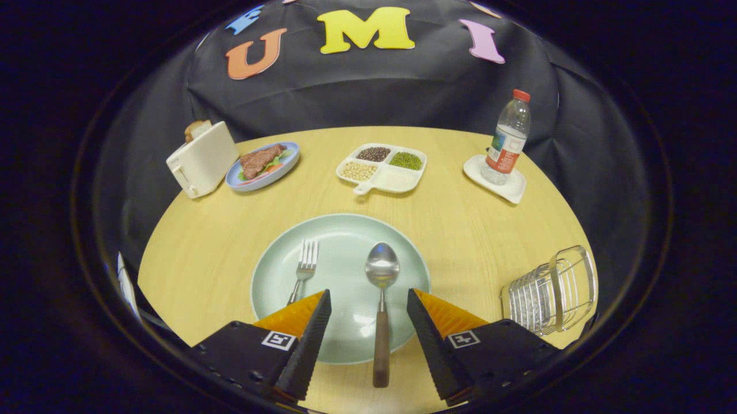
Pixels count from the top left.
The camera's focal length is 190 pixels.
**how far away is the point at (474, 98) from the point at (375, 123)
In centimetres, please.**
It comes to 44.9 cm.

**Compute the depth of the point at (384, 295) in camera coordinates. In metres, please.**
The point at (384, 295) sits about 0.179 m away.

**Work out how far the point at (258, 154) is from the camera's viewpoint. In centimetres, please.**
Depth: 37.7 cm.

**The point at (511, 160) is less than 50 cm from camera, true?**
Yes

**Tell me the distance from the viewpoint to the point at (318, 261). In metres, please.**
Looks like 0.214 m.

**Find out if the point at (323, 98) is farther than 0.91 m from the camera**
No

